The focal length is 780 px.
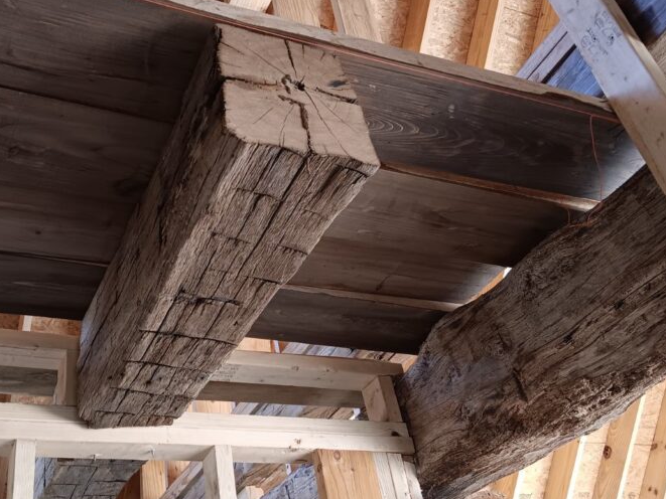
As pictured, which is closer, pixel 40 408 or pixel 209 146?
pixel 209 146

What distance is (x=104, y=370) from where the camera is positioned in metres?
1.52

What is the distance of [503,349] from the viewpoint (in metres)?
1.77

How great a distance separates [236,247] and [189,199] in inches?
3.7

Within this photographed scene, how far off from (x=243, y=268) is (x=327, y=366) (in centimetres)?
109

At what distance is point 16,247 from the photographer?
1.59 meters

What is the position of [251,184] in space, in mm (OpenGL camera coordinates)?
(-105, 84, -1002)

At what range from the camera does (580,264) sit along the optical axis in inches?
63.1

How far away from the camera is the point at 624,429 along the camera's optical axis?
6.24 m

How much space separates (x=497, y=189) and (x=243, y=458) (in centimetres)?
91

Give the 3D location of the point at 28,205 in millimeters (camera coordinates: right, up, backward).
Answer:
(-584, 84, -1463)

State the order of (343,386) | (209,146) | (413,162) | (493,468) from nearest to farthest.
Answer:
1. (209,146)
2. (413,162)
3. (493,468)
4. (343,386)

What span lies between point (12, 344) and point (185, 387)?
574mm

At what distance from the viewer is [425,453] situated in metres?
2.03

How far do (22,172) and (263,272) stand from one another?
53 cm

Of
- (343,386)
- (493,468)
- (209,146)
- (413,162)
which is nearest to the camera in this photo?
(209,146)

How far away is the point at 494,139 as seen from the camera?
1518 millimetres

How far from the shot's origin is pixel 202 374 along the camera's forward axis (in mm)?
1481

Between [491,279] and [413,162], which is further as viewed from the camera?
[491,279]

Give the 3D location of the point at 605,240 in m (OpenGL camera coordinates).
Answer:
(0.52, 0.02, -1.56)

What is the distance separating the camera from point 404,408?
7.00 ft

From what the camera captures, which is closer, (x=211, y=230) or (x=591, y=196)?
(x=211, y=230)

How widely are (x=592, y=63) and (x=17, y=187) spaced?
1102mm
